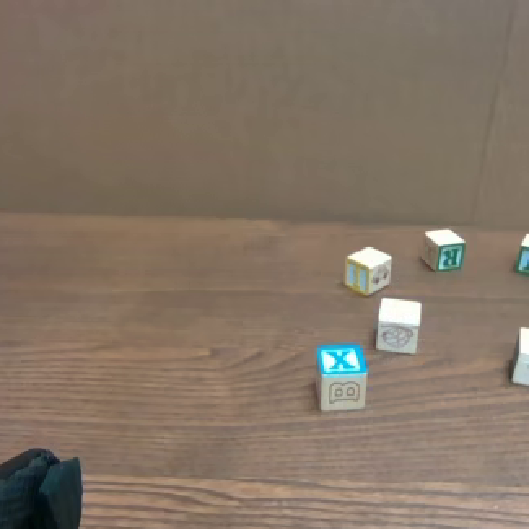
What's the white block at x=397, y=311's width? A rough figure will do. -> 3 cm
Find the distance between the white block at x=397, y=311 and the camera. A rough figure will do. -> 40 cm
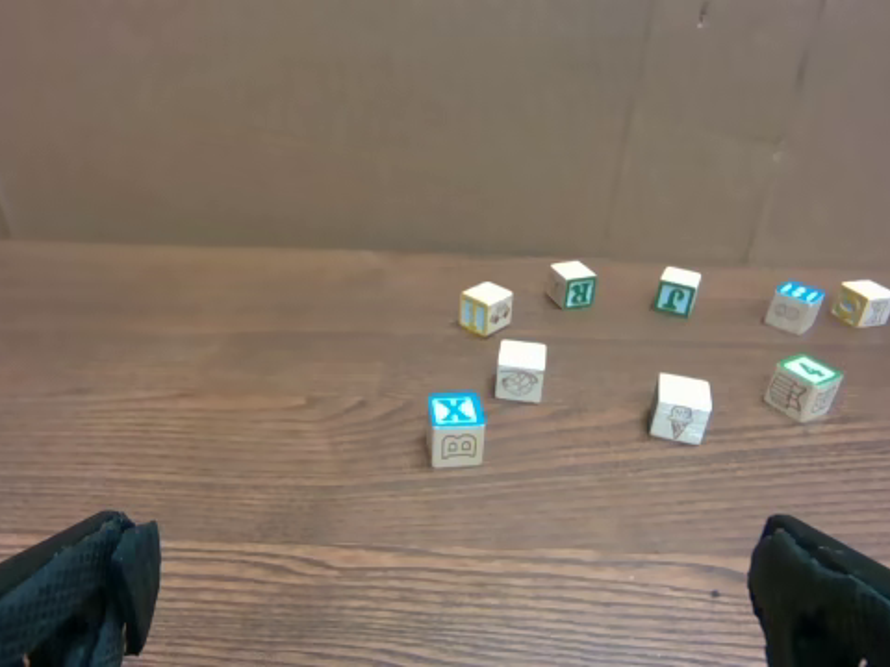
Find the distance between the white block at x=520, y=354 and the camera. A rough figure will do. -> 40 cm
